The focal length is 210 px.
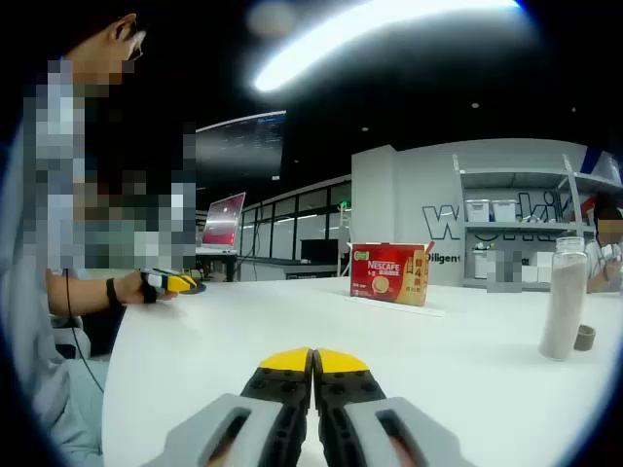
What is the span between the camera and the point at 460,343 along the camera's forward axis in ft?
0.79

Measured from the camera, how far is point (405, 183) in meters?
2.66

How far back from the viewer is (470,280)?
1.57 metres

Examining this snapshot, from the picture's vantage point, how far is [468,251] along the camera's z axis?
199.6cm

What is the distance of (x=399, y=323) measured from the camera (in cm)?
37.3

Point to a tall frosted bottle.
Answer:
(564, 300)

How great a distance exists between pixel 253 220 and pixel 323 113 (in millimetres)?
4329

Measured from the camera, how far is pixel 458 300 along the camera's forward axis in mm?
560

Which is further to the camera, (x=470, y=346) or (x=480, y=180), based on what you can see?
(x=480, y=180)

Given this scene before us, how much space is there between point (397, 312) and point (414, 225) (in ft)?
8.16

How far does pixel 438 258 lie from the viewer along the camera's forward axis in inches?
91.62

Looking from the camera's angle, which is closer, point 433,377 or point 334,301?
point 433,377

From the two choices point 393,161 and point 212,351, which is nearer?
point 212,351

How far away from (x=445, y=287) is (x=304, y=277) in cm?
192.1

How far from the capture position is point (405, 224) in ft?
8.78

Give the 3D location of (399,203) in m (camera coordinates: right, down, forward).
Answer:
(1.242, -0.692, 2.723)

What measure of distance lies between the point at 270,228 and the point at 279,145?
4993mm

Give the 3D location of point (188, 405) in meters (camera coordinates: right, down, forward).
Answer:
(-0.103, 0.126, 0.109)
